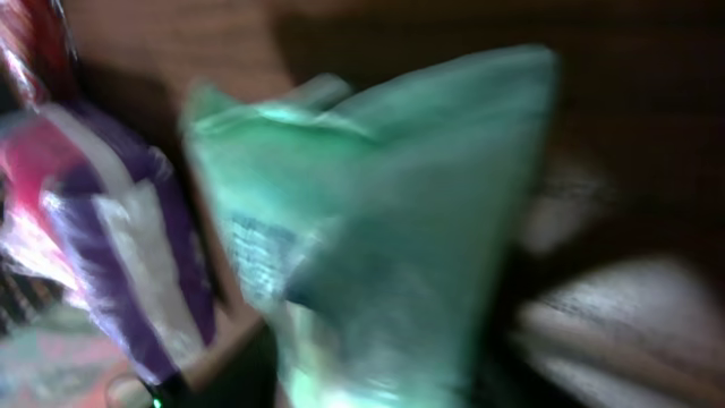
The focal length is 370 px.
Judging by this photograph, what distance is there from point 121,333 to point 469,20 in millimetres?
208

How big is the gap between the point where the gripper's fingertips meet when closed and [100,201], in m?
0.120

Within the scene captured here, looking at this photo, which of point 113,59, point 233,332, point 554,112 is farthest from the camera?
point 233,332

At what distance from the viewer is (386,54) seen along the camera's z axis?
7.8 centimetres

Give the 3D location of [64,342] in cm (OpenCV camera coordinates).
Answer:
(-72.8, 34.6, 89.7)

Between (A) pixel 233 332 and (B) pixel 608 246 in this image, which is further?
(A) pixel 233 332

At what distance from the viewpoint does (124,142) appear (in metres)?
0.166

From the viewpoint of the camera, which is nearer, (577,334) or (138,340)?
(577,334)

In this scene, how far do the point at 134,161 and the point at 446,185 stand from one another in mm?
142

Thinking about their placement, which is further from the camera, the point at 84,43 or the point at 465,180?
the point at 84,43

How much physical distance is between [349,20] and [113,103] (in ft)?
0.610

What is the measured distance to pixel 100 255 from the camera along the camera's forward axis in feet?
0.514

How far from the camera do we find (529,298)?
81 mm

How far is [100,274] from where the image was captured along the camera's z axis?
0.162 m

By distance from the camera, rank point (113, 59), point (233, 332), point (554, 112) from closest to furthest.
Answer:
point (554, 112) → point (113, 59) → point (233, 332)

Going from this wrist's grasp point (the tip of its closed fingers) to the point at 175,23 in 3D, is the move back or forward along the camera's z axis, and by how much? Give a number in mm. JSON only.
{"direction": "forward", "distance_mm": 32}

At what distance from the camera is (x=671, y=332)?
0.064 metres

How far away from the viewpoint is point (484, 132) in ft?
0.223

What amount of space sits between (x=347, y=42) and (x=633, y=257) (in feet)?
0.233

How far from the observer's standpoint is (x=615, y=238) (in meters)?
0.064

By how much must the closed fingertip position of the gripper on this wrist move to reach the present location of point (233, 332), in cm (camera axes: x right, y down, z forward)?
(-8.3, 5.2, 14.9)

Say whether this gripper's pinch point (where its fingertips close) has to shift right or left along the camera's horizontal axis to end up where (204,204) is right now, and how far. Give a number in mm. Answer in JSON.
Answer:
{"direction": "left", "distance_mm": 76}

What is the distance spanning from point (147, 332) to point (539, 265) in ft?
0.639

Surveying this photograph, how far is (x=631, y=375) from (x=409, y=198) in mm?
57

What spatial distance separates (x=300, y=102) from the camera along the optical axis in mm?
101

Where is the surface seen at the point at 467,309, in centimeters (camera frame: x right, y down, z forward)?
(2.5, 2.5, 8.6)

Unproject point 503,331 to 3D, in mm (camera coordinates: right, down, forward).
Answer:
(35, 32, 90)
